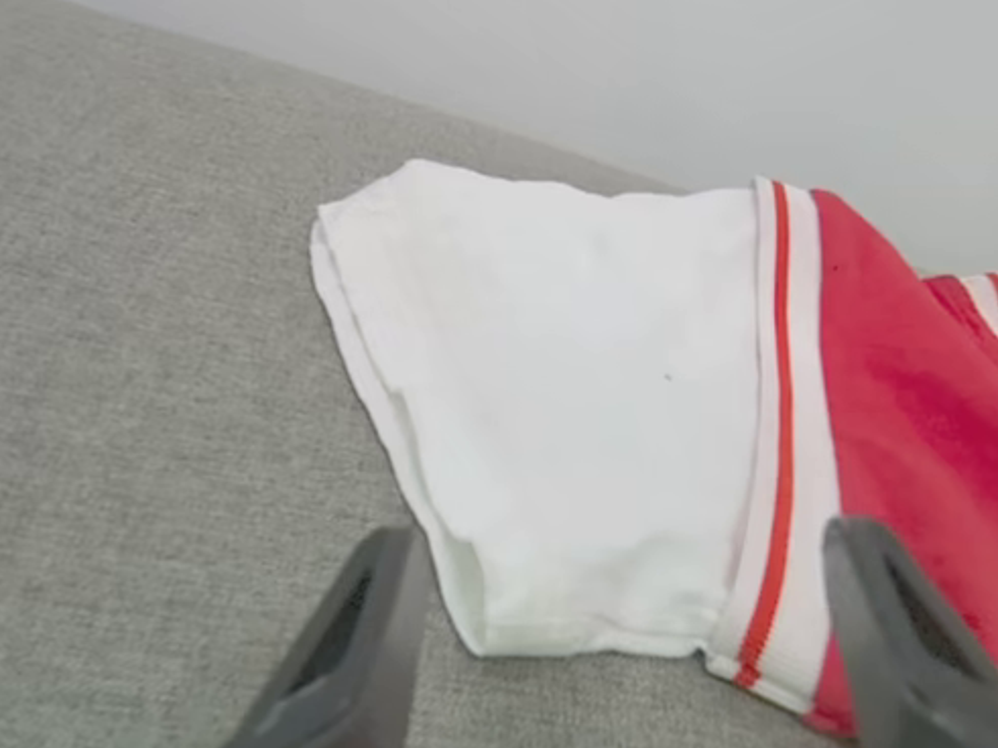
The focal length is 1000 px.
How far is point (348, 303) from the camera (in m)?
0.22
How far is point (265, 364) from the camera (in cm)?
20.3
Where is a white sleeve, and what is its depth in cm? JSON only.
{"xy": [541, 303], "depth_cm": 23.6}
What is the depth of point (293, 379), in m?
0.20
